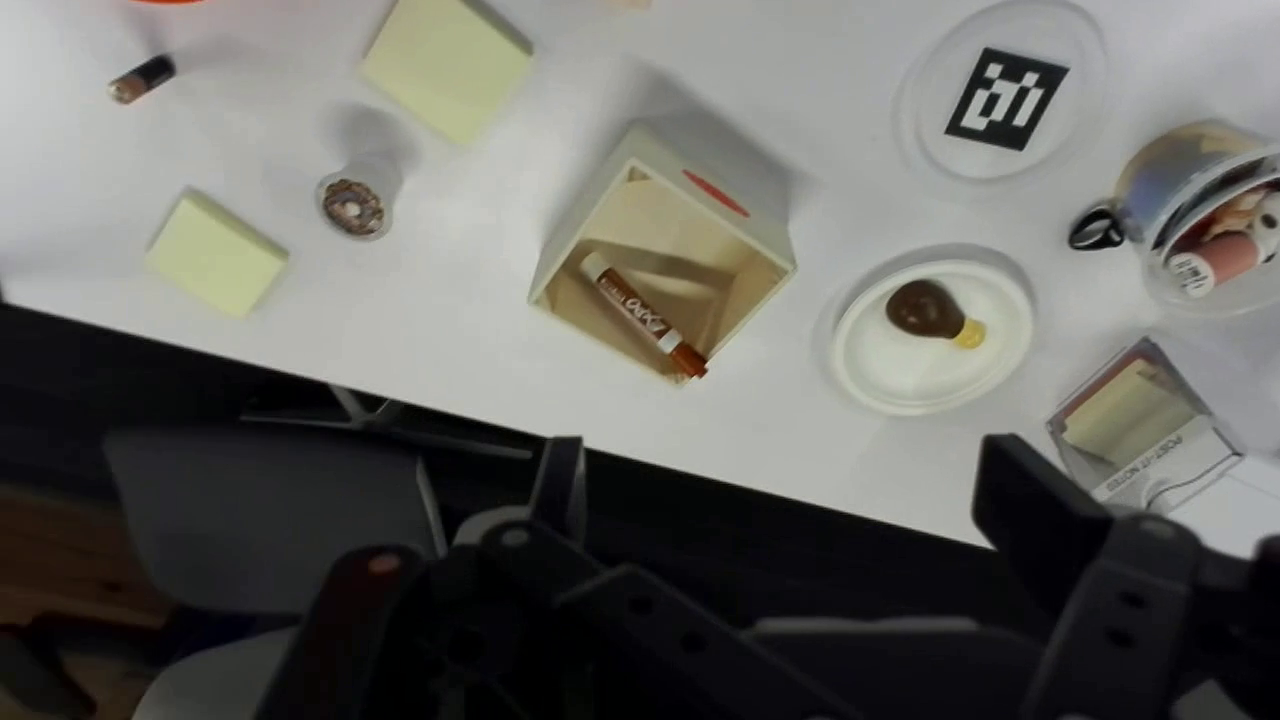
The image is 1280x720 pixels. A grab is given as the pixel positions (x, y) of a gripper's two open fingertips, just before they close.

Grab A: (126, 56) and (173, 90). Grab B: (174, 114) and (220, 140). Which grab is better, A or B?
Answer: A

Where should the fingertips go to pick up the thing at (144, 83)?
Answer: [[126, 47], [172, 100]]

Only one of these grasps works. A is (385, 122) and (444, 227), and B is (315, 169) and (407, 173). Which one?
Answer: B

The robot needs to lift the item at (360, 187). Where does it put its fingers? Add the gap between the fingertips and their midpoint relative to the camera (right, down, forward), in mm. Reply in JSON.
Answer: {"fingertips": [[320, 157], [411, 222]], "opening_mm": 71, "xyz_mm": [-192, -121, 509]}

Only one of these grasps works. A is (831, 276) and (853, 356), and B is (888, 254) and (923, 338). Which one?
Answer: B

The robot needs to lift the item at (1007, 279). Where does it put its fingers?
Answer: [[948, 347], [1037, 303]]

